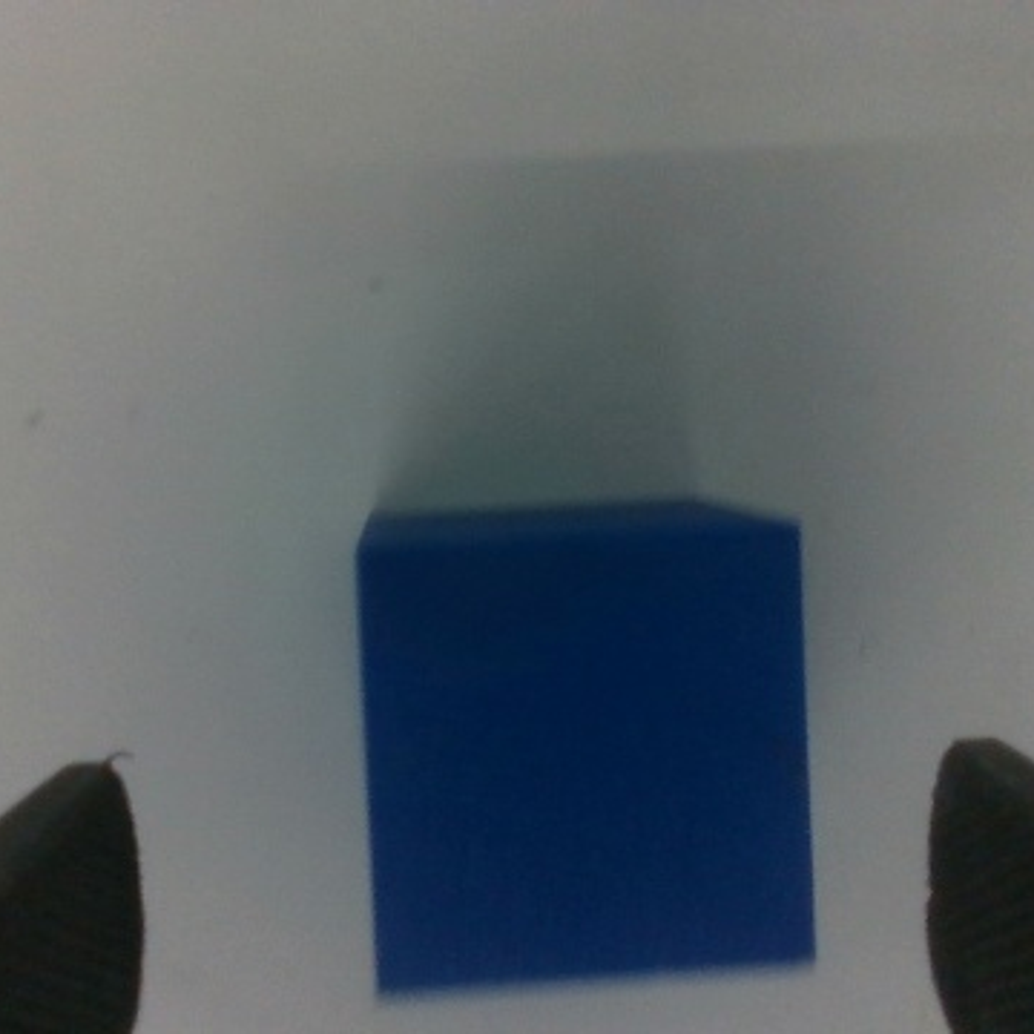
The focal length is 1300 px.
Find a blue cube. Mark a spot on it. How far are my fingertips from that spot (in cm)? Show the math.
Where the fingertips would meet: at (543, 836), depth ≈ 11.9 cm
Blue cube: at (587, 713), depth ≈ 14.7 cm
Forward = object depth - fingertip depth = 14.7 - 11.9 = 2.8 cm
Right of the fingertips ≈ 0.6 cm
Down from the fingertips ≈ -0.7 cm
Distance = sqrt(forward^2 + right^2 + down^2) = sqrt(2.8^2 + 0.6^2 + (-0.7)^2) = 2.9 cm
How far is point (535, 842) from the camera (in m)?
0.148
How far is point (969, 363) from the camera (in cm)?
20.0
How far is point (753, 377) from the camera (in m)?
0.197
